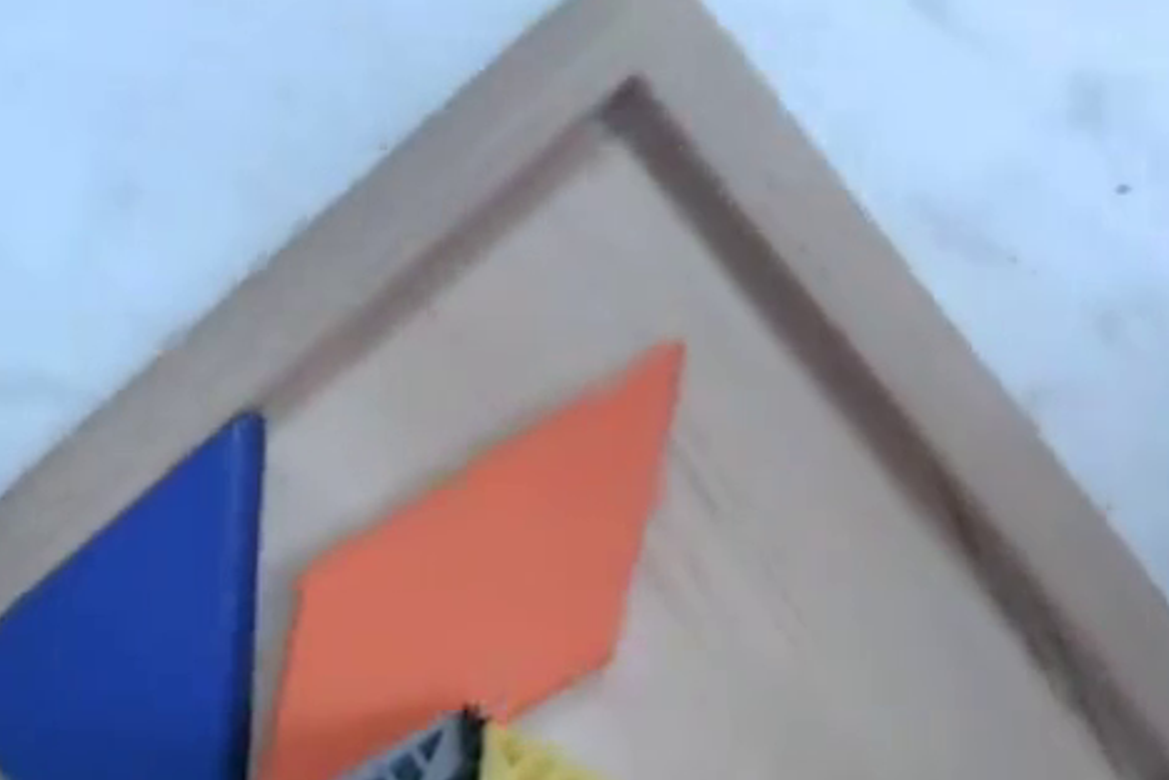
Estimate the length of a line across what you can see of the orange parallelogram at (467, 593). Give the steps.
Actual size ≈ 2.8 cm
Edge pixels: (411, 501), (535, 703)
Size in the image = √((535 - 411)² + (703 - 501)²) = 237 px
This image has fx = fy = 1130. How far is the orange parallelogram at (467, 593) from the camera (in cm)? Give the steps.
Depth = focal length · actual size / size in the image = 1130 · 2.8 / 237 = 13.4 cm
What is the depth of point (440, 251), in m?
0.127
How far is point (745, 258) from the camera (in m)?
0.126
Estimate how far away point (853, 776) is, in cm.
13.5
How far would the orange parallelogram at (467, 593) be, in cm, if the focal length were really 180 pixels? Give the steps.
Depth = focal length · actual size / size in the image = 180 · 2.8 / 237 = 2.1 cm
